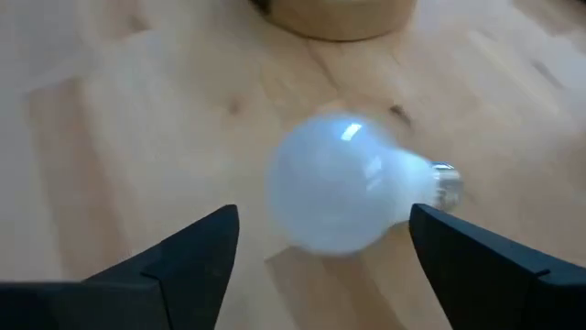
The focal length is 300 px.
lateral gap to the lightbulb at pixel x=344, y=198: 0.9 cm right
